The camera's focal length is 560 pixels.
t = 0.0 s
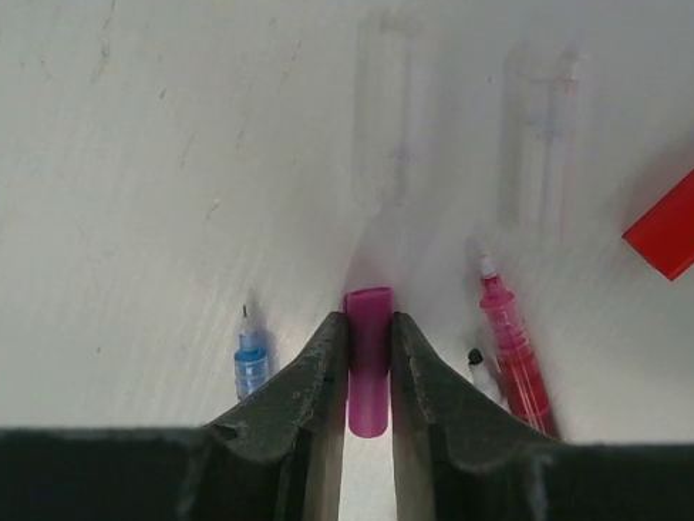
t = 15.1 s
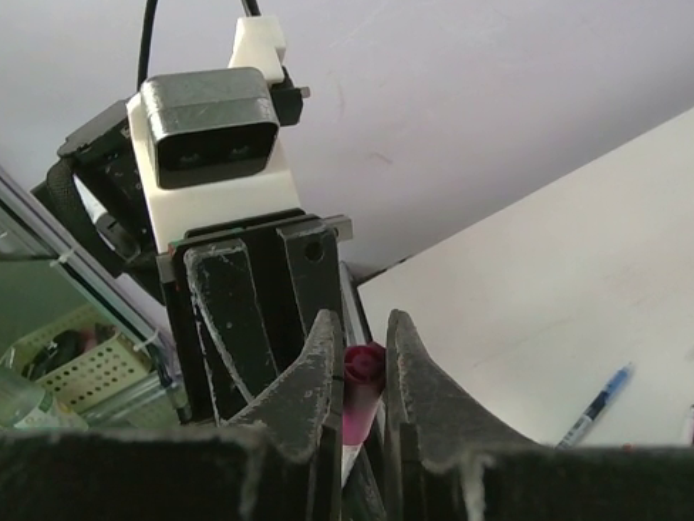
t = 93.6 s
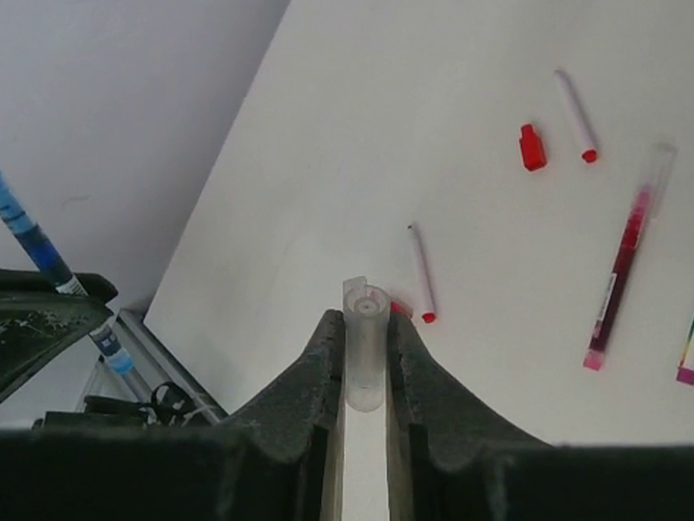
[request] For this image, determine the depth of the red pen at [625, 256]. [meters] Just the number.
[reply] 0.323
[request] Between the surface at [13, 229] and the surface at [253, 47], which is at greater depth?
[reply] surface at [253, 47]
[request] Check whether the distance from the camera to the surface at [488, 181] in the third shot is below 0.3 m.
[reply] No
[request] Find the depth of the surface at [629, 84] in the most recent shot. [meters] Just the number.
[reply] 0.360
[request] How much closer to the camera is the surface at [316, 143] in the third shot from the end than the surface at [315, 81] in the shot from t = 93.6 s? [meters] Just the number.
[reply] 0.487
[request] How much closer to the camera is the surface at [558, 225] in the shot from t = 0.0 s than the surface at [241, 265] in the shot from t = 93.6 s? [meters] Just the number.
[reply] 0.482
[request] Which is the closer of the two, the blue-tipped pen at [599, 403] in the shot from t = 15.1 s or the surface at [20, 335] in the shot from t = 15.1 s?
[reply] blue-tipped pen at [599, 403] in the shot from t = 15.1 s
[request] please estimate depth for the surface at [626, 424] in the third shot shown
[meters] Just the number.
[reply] 0.301
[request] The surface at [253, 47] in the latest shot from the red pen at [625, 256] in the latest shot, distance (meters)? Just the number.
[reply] 0.626
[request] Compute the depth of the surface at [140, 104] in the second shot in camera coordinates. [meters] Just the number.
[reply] 0.193
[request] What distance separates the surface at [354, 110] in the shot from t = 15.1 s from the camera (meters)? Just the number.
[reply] 0.706
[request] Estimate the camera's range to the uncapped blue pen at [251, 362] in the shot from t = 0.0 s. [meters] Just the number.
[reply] 0.155
